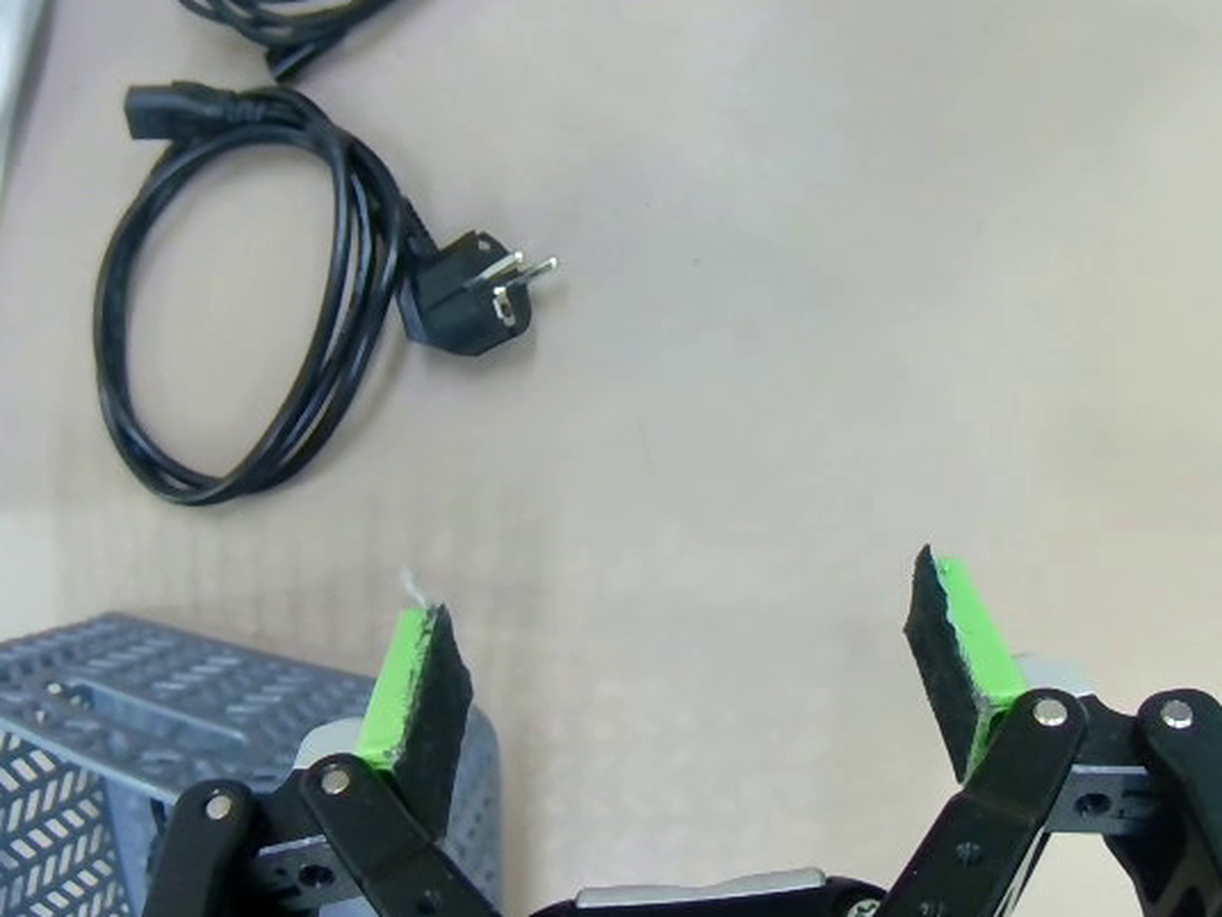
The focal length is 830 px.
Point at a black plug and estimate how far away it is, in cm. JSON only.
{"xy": [461, 295], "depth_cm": 25.3}
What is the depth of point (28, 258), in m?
0.290
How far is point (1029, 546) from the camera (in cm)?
27.6
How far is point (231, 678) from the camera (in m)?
0.254
